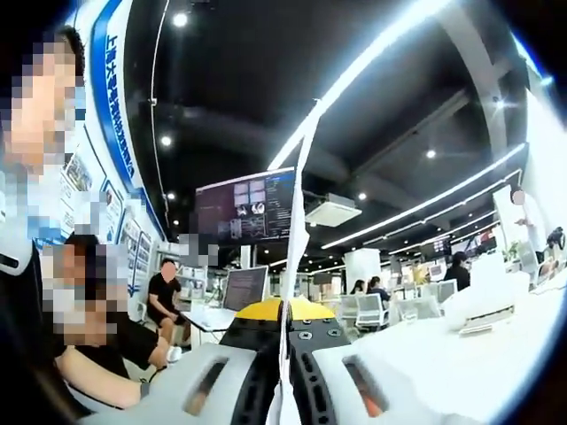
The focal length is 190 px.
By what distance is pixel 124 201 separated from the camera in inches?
72.19

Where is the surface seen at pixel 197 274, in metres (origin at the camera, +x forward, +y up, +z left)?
(4.249, -1.509, 2.229)

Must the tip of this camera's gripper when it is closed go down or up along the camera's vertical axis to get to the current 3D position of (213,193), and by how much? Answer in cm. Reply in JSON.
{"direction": "up", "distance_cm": 17.5}

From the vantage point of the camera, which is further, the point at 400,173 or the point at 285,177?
the point at 400,173

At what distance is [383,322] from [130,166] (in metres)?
4.24

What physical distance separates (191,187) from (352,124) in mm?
3077

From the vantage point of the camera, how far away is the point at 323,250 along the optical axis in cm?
513.0

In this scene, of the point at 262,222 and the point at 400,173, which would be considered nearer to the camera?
the point at 262,222

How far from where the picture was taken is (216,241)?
92.3cm

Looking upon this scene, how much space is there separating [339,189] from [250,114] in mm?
2058

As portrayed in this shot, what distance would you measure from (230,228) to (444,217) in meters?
5.93

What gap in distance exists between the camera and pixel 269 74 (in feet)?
5.31

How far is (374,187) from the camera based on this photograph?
319.7cm

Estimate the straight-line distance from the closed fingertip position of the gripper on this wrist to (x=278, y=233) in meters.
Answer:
0.72

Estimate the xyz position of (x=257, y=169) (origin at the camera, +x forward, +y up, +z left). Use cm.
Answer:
(296.6, 74.6, 43.7)

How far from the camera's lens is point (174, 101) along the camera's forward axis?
5.650 feet

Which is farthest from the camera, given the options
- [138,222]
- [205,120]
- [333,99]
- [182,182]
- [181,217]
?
[181,217]

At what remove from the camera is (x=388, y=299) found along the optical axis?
7.998 ft

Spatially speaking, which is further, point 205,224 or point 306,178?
point 306,178

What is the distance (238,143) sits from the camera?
8.273 feet

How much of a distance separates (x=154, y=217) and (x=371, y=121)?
4.52m

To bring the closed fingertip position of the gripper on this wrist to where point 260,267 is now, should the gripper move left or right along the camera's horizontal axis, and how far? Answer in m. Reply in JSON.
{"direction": "left", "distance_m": 0.114}

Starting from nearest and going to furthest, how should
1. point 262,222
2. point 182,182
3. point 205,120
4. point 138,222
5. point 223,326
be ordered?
point 223,326, point 262,222, point 205,120, point 138,222, point 182,182

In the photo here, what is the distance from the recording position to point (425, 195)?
323.1 centimetres

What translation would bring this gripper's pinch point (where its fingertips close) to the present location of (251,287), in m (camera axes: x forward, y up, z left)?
(0.657, -0.268, 0.159)

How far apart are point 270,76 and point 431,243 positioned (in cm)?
332.9

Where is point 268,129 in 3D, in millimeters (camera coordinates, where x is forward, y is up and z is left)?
(2313, 1147, 205)
